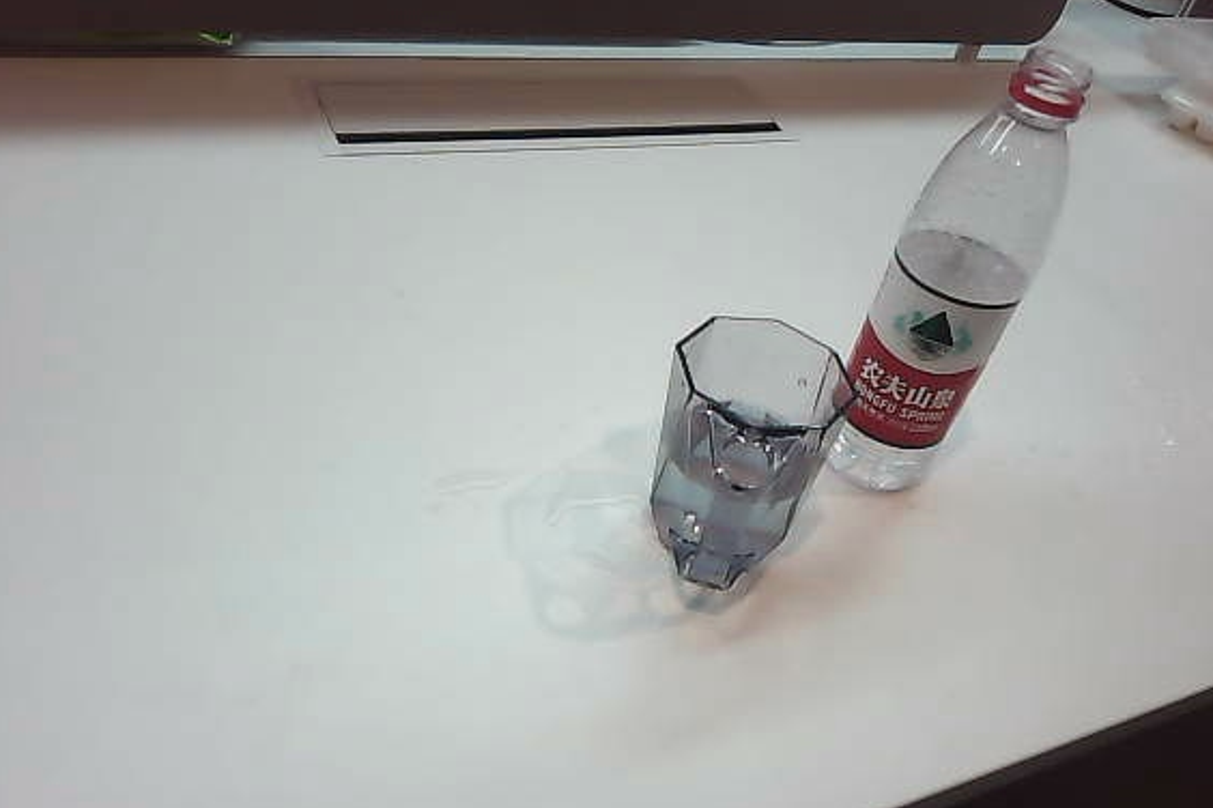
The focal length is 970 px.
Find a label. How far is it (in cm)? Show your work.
Location: (921, 351)
Endpoints: (862, 335), (972, 383)
Size in the image = √((972 - 862)² + (383 - 335)²) = 120 px
Real size ≈ 6.0 cm
Depth = focal length × real size / size in the image = 970 × 6.0 / 120 = 48.5 cm
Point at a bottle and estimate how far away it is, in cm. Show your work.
Location: (968, 250)
Endpoints: (848, 478), (1070, 59)
Size in the image = √((1070 - 848)² + (478 - 59)²) = 474 px
Real size ≈ 22.5 cm
Depth = focal length × real size / size in the image = 970 × 22.5 / 474 = 46.0 cm
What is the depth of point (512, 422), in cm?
52.7
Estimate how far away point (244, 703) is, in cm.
38.5
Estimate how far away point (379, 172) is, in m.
0.677
